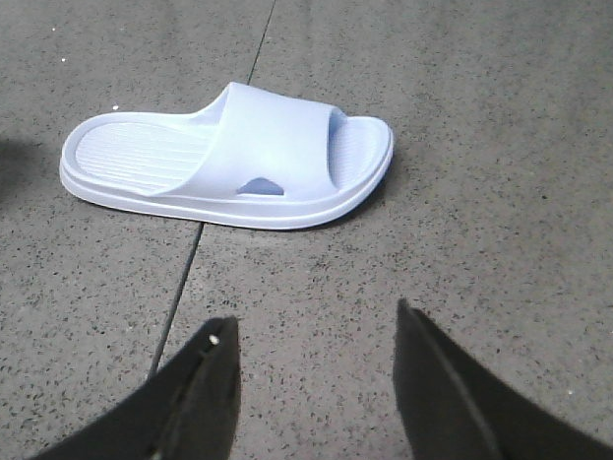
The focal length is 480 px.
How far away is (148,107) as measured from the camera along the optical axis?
1.407ft

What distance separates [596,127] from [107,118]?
0.389 meters

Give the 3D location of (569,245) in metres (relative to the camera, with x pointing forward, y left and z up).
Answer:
(0.318, -0.170, -0.010)

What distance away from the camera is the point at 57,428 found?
249mm

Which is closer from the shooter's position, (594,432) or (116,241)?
(594,432)

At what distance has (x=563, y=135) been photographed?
391 mm

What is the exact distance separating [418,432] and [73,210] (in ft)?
1.042

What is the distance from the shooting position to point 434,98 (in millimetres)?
431

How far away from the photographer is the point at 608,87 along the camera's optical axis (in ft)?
1.427

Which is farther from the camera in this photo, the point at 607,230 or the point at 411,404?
the point at 607,230

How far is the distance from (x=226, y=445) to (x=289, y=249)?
0.219 m

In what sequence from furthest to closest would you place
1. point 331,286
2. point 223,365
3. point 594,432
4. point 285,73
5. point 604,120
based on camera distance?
point 285,73 → point 604,120 → point 331,286 → point 594,432 → point 223,365

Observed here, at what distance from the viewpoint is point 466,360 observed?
8.9 cm

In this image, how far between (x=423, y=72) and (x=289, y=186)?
8.74 inches

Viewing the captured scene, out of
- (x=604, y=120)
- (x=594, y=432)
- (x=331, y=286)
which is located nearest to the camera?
(x=594, y=432)

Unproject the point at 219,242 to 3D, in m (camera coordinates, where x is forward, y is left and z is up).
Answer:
(0.326, 0.058, -0.009)

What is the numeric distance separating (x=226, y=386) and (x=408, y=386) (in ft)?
0.124

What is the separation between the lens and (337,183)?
32.5cm

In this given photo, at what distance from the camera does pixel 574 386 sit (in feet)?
0.844

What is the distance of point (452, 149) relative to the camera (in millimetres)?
384

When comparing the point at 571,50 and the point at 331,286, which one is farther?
the point at 571,50

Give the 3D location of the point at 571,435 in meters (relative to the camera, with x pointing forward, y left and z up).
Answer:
(0.066, -0.035, -0.027)

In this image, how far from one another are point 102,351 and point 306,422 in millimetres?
121
